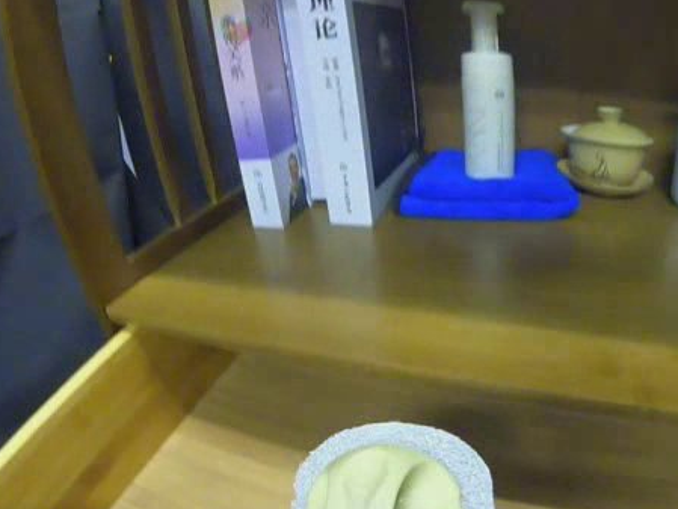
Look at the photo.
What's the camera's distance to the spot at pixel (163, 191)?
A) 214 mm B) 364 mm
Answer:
B
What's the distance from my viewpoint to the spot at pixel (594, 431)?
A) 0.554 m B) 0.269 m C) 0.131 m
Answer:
B
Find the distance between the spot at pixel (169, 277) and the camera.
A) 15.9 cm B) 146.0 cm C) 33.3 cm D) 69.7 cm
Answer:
C
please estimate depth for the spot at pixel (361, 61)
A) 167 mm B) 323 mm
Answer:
B
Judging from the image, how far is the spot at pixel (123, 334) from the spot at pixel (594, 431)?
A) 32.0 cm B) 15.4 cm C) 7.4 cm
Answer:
A
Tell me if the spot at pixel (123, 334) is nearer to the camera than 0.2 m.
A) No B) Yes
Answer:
A
